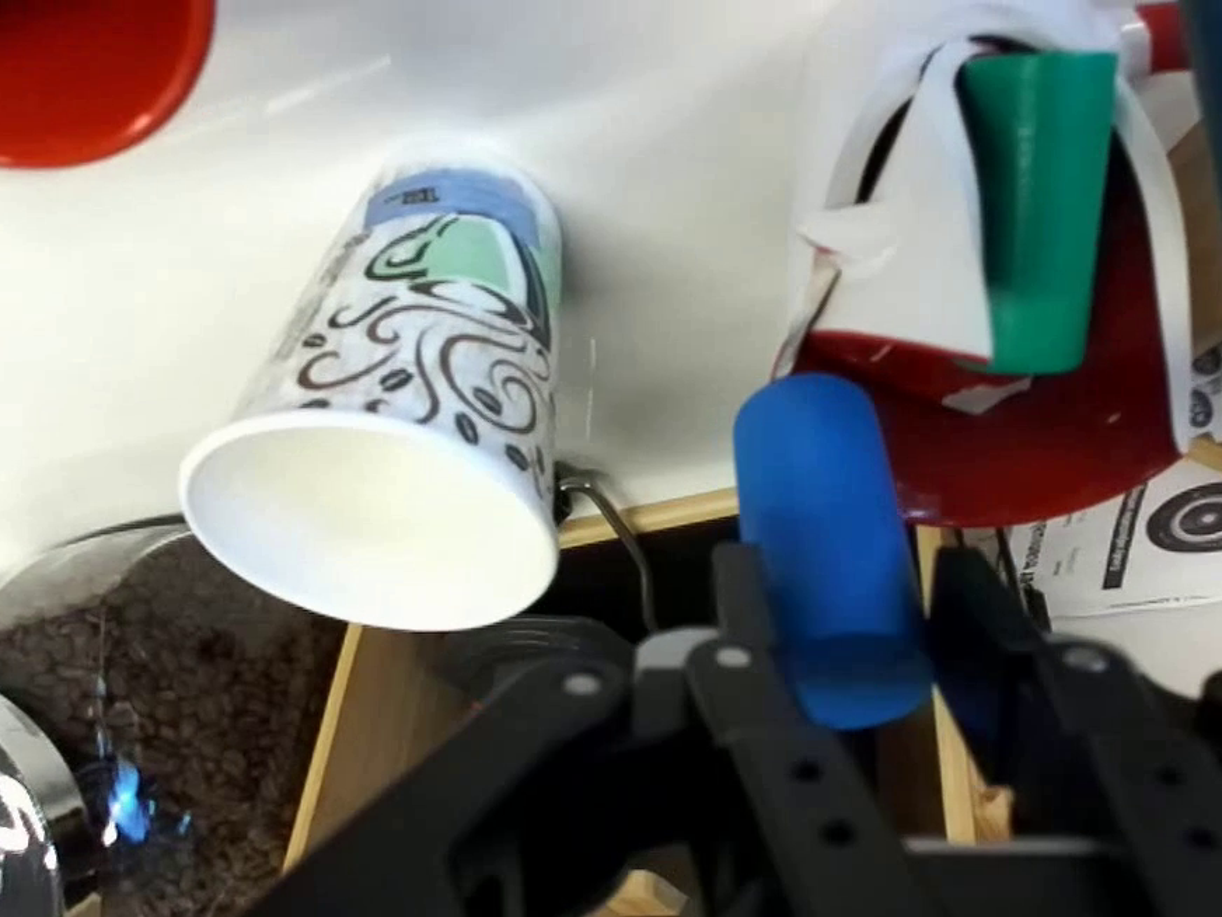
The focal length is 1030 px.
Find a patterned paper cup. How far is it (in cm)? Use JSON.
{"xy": [412, 422], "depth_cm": 21.6}
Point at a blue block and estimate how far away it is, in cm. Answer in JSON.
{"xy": [826, 520], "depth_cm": 17.2}
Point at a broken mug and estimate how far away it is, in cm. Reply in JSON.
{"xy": [1134, 379], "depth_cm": 22.1}
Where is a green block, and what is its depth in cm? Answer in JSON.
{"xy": [1041, 211], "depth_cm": 19.9}
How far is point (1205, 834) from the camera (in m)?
0.089
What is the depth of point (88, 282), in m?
0.343
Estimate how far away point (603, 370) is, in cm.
35.8
